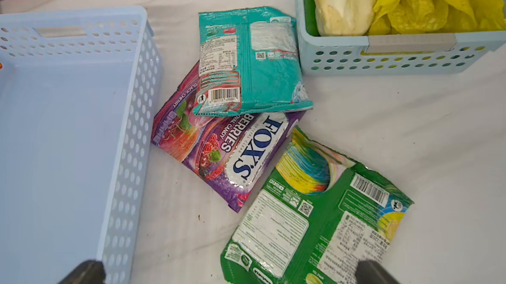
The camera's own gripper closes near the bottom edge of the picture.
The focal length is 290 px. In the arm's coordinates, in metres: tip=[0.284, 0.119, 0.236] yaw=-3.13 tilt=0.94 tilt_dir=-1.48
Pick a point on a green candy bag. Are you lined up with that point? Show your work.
Green candy bag: pixel (322, 219)
Going straight down, the gripper lands at: (252, 273)
Error right in the image ≈ 0.072 m
Error up in the image ≈ 0.045 m
Image right, in the arm's axes = (cos(yaw), sin(yaw)) = (cos(-3.13), sin(-3.13)) = (-1.000, -0.012)
Image up, in the arm's axes = (-sin(yaw), cos(yaw)) = (0.012, -1.000)
Move = error right × image right + error up × image up = 0.072 × (-1.000, -0.012) + 0.045 × (0.012, -1.000) = (-0.071, -0.046) m
Target = tip + move = (0.284, 0.119) + (-0.071, -0.046) = (0.213, 0.073) m
Distance to move = √((-0.071)² + (-0.046)²) = 0.085 m
Lined up (within 0.02 m)? 0.085 ≥ 0.02, so no
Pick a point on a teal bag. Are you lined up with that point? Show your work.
Teal bag: pixel (250, 80)
Going straight down, the gripper lands at: (252, 273)
Error right in the image ≈ 0.004 m
Error up in the image ≈ 0.185 m
Image right, in the arm's axes = (cos(yaw), sin(yaw)) = (cos(-3.13), sin(-3.13)) = (-1.000, -0.012)
Image up, in the arm's axes = (-sin(yaw), cos(yaw)) = (0.012, -1.000)
Move = error right × image right + error up × image up = 0.004 × (-1.000, -0.012) + 0.185 × (0.012, -1.000) = (-0.002, -0.185) m
Target = tip + move = (0.284, 0.119) + (-0.002, -0.185) = (0.282, -0.066) m
Distance to move = √((-0.002)² + (-0.185)²) = 0.185 m
Lined up (within 0.02 m)? 0.185 ≥ 0.02, so no
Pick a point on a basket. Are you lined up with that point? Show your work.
Basket: pixel (10, 191)
Going straight down, the gripper lands at: (252, 273)
Error right in the image ≈ -0.294 m
Error up in the image ≈ 0.079 m
Image right, in the arm's axes = (cos(yaw), sin(yaw)) = (cos(-3.13), sin(-3.13)) = (-1.000, -0.012)
Image up, in the arm's axes = (-sin(yaw), cos(yaw)) = (0.012, -1.000)
Move = error right × image right + error up × image up = -0.294 × (-1.000, -0.012) + 0.079 × (0.012, -1.000) = (0.295, -0.075) m
Target = tip + move = (0.284, 0.119) + (0.295, -0.075) = (0.579, 0.044) m
Distance to move = √(0.295² + (-0.075)²) = 0.304 m
Lined up (within 0.02 m)? 0.304 ≥ 0.02, so no
